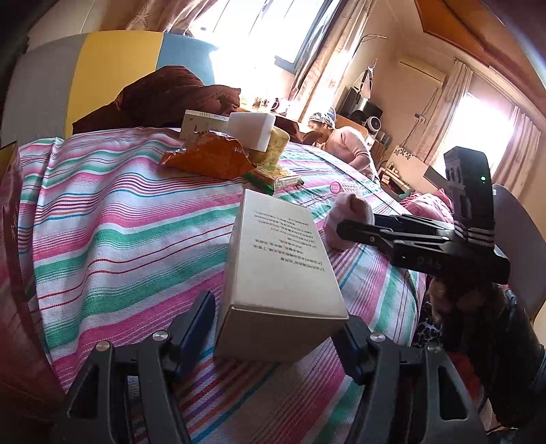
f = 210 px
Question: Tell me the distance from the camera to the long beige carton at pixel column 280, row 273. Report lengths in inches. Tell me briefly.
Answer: 3.5 inches, roughly.

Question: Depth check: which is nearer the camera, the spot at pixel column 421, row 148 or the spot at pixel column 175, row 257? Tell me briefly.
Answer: The spot at pixel column 175, row 257, it seems.

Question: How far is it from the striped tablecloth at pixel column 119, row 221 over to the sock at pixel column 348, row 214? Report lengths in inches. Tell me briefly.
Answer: Approximately 7.9 inches.

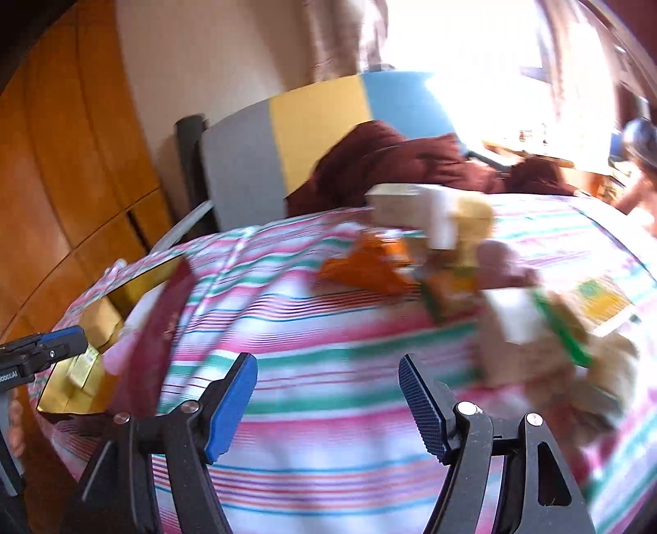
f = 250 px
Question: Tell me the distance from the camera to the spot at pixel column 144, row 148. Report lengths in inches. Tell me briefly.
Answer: 41.2 inches, roughly.

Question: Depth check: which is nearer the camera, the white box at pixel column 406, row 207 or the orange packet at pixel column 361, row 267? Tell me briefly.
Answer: The orange packet, it seems.

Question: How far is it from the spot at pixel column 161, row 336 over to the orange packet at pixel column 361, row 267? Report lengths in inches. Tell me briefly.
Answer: Approximately 8.8 inches.

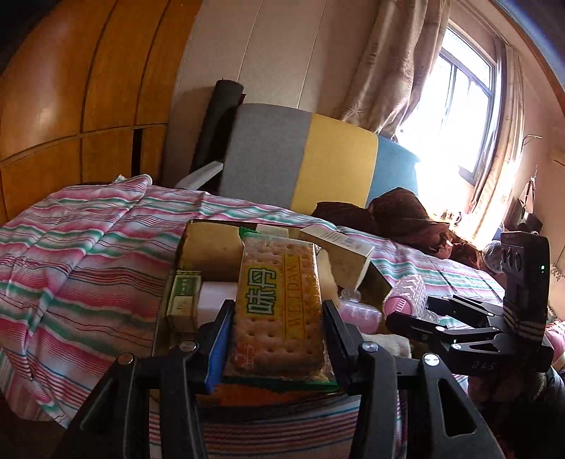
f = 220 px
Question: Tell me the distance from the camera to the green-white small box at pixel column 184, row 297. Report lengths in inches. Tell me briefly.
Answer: 7.9 inches, roughly.

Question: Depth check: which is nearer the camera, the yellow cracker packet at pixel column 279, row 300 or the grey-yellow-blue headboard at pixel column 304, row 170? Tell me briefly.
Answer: The yellow cracker packet, it seems.

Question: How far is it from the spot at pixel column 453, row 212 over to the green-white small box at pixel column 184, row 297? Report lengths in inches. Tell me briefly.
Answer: Approximately 68.9 inches.

